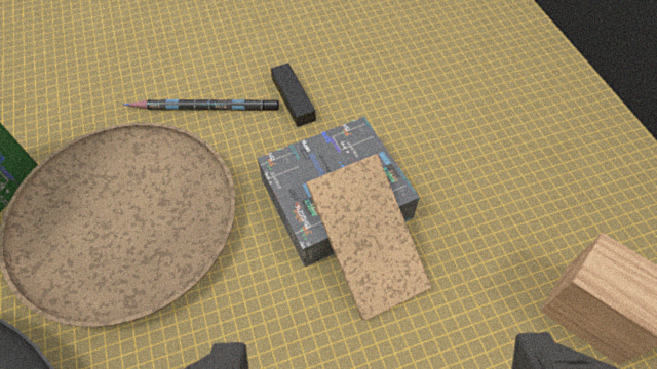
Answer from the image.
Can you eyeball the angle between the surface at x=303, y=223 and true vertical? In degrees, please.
90 deg

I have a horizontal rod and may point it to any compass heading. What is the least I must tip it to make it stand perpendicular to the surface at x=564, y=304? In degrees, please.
0 deg

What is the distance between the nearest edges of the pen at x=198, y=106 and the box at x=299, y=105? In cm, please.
0.4 centimeters

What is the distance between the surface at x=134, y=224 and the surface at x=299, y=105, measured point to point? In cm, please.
14.9 centimeters

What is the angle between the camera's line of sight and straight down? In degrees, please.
32 deg

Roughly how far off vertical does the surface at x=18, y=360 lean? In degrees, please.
60 deg

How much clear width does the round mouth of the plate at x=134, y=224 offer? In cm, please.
15.0 centimeters

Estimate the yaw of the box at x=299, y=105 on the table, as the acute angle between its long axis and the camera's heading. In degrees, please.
24 deg

